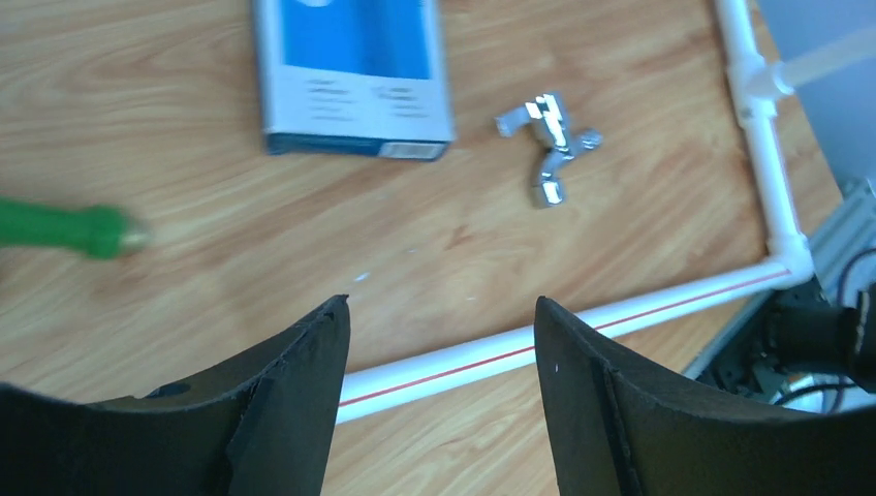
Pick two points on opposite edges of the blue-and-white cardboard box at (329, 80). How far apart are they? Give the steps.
Real size ~ 11.4 cm
Edges: (260, 80), (446, 80)
Apparent size = 446 - 260 = 186 px
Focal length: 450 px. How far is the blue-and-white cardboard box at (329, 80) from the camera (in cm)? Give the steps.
Depth = focal length * real size / apparent size = 450 * 11.4 / 186 = 27.6 cm
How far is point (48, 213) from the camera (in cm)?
20.5
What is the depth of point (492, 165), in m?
0.336
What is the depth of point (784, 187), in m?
0.453
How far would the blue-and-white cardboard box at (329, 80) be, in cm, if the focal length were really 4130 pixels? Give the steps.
Depth = focal length * real size / apparent size = 4130 * 11.4 / 186 = 253.1 cm
